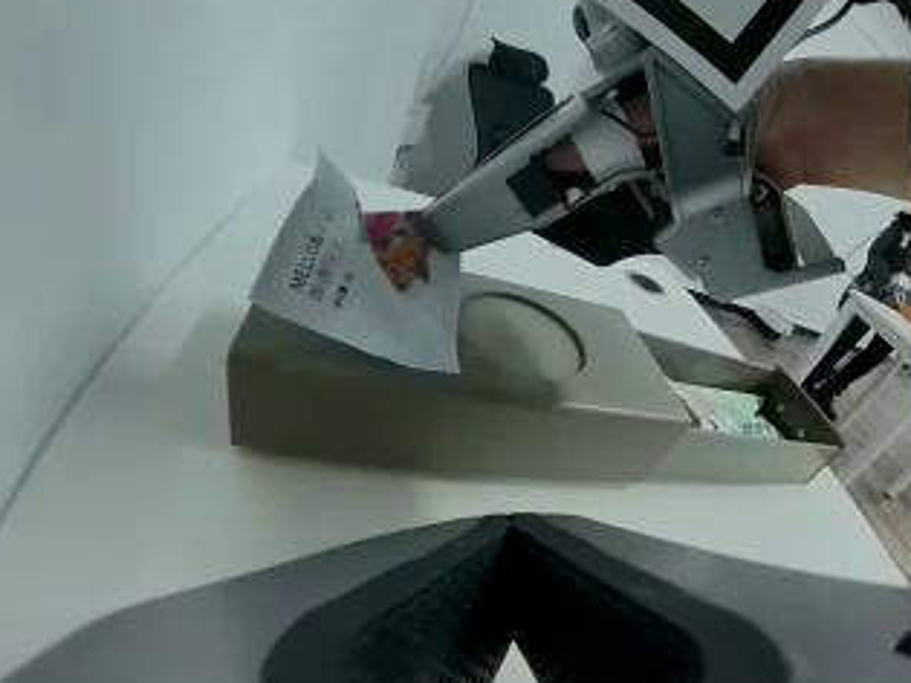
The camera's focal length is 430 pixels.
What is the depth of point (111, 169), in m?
0.174
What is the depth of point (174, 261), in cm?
27.2
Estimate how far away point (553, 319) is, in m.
0.287
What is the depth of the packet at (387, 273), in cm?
18.6
